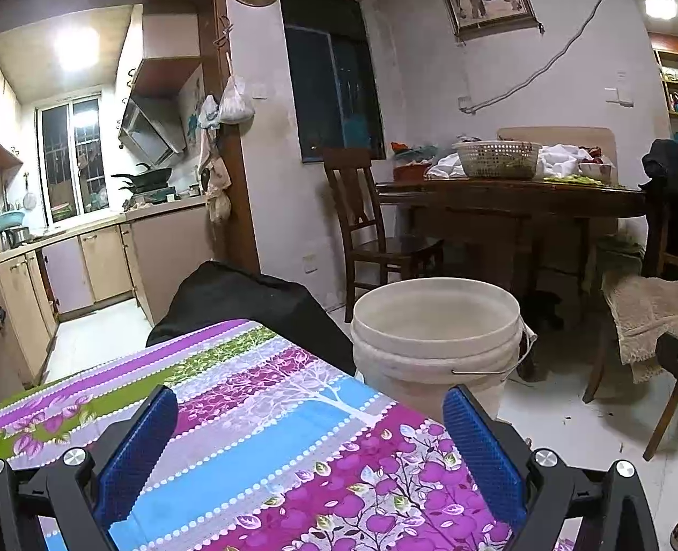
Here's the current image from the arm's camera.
Looking through the camera, the point at x=289, y=403 is about thirty-six centimetres away.
Weighing the point at x=217, y=108 against the point at x=323, y=117 for camera distance, the nearer is the point at x=217, y=108.
The point at x=464, y=430 has a depth from the camera of nine centimetres.
The distance from the camera to the point at x=287, y=149 comes out to one hundred sixty-six centimetres.
